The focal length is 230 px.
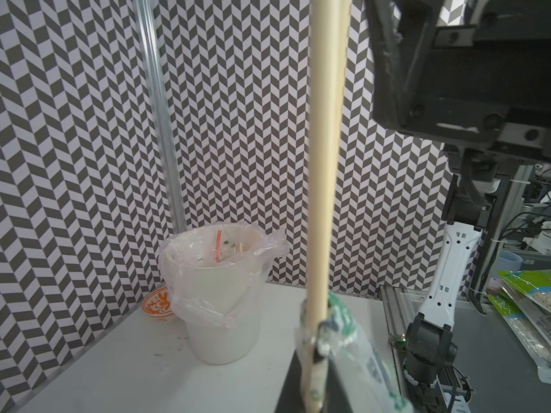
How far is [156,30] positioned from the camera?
0.66m

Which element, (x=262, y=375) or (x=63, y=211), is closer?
(x=262, y=375)

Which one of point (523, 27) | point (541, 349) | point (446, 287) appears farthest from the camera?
point (541, 349)

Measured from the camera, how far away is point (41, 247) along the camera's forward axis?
18.81 inches

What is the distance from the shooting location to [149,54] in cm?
66.2

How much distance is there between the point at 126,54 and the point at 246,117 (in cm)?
29.9

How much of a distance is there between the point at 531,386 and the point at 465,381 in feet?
0.50

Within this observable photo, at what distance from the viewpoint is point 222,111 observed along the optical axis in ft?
2.22

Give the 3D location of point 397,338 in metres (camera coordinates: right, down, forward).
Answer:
(0.295, 0.299, 0.513)

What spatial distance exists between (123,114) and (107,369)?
0.54 m

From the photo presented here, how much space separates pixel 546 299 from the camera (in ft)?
1.54

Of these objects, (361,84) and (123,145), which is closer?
(361,84)

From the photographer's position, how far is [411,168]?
59.5cm

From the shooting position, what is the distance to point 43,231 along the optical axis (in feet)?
1.58

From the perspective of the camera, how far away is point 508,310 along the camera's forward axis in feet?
1.83

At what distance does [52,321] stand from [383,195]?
2.635 ft

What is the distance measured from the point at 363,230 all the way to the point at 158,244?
0.63m

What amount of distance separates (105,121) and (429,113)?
657mm

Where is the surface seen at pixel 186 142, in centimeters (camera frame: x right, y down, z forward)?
(-25.7, -17.5, 73.0)

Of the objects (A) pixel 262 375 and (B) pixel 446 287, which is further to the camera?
(A) pixel 262 375

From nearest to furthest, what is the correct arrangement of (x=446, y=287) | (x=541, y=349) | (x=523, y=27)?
1. (x=523, y=27)
2. (x=446, y=287)
3. (x=541, y=349)

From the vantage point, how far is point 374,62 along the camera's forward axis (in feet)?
0.36

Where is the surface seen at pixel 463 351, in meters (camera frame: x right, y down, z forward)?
(0.456, 0.328, 0.493)
